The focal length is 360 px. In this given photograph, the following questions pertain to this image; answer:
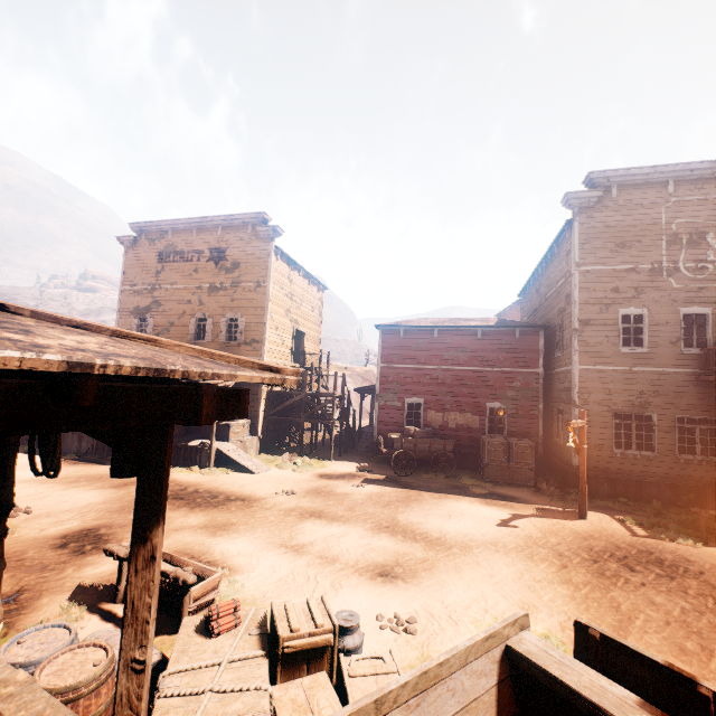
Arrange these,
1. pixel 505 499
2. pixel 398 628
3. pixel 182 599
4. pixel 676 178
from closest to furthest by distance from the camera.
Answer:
pixel 182 599 → pixel 398 628 → pixel 505 499 → pixel 676 178

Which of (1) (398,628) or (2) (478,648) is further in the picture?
(1) (398,628)

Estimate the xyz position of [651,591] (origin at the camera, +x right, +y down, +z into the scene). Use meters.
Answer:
(5.86, 4.65, 7.14)

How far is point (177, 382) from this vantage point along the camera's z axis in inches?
92.1

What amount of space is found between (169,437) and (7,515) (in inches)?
93.9

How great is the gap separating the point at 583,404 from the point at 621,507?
12.3ft

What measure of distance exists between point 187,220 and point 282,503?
17231mm

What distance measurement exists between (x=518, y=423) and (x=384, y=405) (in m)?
6.58

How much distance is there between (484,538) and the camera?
30.6 ft

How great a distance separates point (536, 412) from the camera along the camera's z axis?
1703 centimetres

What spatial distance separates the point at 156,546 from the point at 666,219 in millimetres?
18821

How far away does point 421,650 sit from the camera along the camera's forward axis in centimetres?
514

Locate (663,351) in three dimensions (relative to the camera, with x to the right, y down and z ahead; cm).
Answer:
(1153, -23, 1349)

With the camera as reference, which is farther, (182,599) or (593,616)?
(593,616)

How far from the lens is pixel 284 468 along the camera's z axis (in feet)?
51.2

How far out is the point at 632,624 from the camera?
237 inches

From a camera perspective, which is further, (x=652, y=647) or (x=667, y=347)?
(x=667, y=347)

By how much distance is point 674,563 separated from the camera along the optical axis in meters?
8.46

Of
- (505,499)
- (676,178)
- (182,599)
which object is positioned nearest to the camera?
(182,599)

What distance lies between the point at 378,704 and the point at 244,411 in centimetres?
216

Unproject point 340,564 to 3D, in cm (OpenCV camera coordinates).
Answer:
(-37, 435, 754)

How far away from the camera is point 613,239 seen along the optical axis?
14297 mm

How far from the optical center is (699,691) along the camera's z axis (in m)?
2.78
